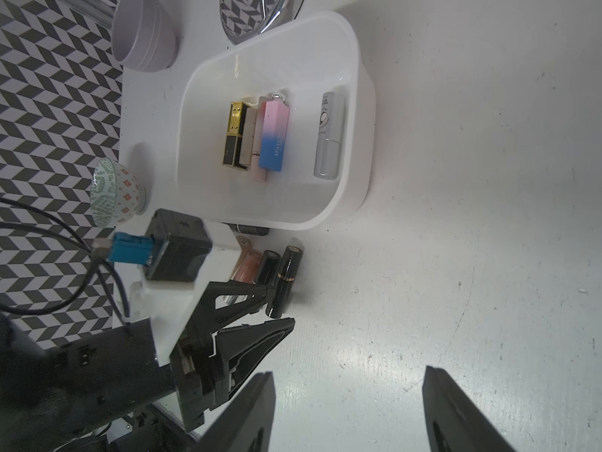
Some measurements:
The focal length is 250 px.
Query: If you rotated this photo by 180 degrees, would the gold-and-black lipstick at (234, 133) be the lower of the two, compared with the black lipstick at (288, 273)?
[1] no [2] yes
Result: 2
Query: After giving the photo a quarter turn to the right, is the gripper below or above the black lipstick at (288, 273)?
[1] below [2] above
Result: 1
